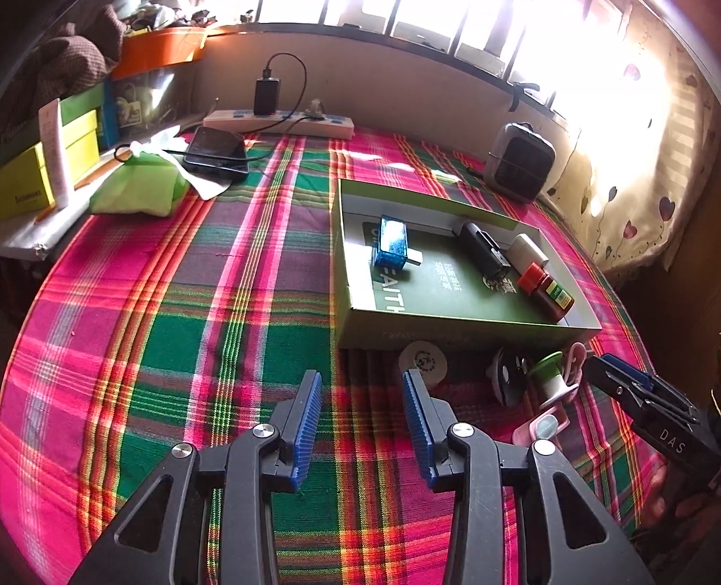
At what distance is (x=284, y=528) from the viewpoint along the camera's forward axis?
9.2 centimetres

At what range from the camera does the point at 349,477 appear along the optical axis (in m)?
0.115

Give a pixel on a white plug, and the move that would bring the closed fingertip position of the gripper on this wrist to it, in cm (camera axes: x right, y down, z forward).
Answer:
[527,250], offset (16.9, -9.1, 10.8)

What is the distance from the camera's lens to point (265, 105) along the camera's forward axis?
35.0 centimetres

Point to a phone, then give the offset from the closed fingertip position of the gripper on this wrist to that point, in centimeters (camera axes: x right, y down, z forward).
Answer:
(216,151), offset (-16.4, -21.3, 12.2)

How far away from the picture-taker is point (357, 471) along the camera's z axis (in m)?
0.118

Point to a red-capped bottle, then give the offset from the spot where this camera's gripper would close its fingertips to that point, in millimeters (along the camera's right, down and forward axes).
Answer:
[545,288], offset (169, -51, 80)

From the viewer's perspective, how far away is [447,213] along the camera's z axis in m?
0.255

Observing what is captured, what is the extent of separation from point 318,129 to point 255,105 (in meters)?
0.119

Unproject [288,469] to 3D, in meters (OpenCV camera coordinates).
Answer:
(-0.019, 0.045, 0.065)

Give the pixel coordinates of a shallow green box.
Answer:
(451, 335)

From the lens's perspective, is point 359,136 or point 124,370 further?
point 359,136

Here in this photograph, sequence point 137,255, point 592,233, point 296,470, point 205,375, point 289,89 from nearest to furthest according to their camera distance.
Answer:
1. point 296,470
2. point 205,375
3. point 137,255
4. point 289,89
5. point 592,233

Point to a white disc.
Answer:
(422, 362)

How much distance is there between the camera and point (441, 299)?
20.3cm

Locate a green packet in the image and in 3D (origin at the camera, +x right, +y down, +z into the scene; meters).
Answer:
(138,187), at (-0.187, -0.100, 0.162)

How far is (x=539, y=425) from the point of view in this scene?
0.128 meters

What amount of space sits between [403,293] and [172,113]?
23.14 inches

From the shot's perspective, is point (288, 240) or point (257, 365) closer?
point (257, 365)

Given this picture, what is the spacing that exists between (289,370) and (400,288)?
99 millimetres

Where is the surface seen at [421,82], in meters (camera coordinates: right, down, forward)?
(0.129, -0.469, 0.430)

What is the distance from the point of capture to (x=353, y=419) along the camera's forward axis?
135 millimetres

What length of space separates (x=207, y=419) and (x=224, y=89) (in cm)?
63.7
